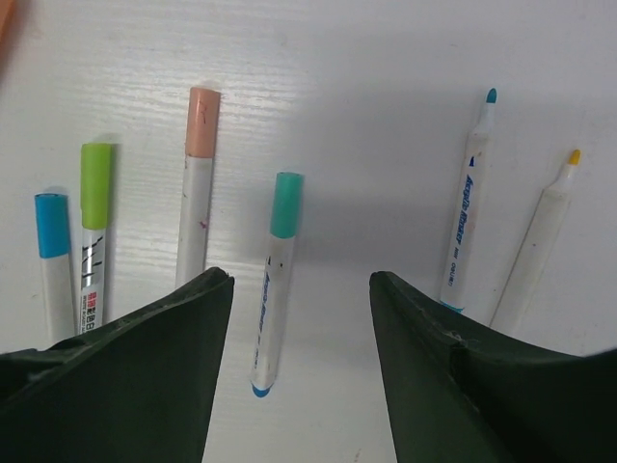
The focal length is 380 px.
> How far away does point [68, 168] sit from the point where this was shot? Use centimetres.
18.3 cm.
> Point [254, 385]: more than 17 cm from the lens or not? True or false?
True
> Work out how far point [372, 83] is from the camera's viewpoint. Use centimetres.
I'd estimate 17.3 cm.
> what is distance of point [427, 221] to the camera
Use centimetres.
Close to 19.0 cm.
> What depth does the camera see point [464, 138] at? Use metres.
Estimated at 0.179 m.
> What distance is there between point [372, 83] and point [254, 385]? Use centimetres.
About 17.1 cm.
